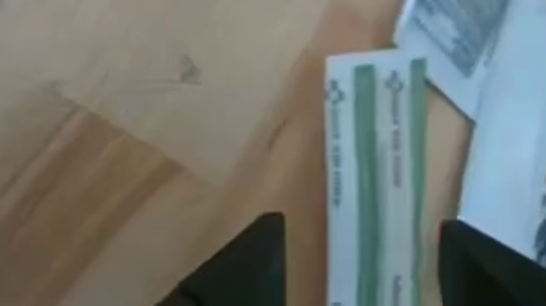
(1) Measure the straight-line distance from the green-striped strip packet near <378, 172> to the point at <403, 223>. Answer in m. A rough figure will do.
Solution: Approx. 0.02 metres.
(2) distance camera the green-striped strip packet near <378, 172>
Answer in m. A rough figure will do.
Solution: Approx. 0.14 metres.
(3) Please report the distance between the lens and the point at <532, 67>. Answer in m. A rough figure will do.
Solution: Approx. 0.17 metres.
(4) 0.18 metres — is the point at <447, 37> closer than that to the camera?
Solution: Yes.
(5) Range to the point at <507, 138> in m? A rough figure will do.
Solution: Approx. 0.17 metres.
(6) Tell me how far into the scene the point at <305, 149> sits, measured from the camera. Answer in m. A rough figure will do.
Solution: Approx. 0.13 metres.
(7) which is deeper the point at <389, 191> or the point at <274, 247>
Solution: The point at <389, 191>.
